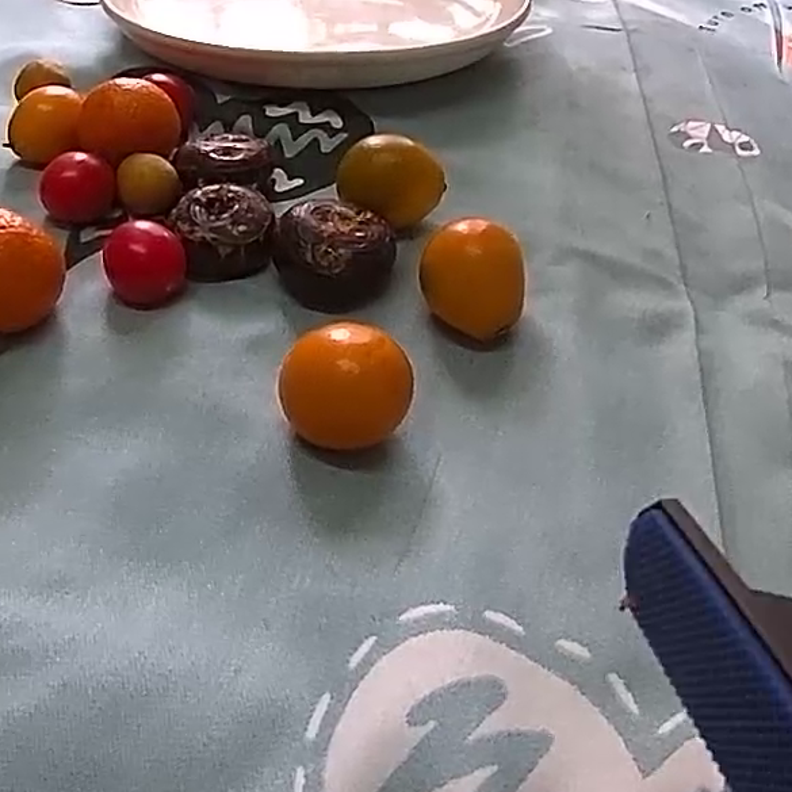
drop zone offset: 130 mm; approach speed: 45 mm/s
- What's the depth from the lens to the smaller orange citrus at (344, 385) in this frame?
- 9.1 in.
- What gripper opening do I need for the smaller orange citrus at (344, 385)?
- 1.6 in.
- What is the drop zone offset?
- 130 mm
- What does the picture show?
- Small orange, yellow, red and greenish fruits and a few dark ring-shaped items lie on a grey-green cloth near a pale plate, with a blue gripper finger at the right.
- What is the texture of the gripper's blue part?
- It has fine ridges along its surface.
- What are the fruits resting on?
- A grey-green printed cloth
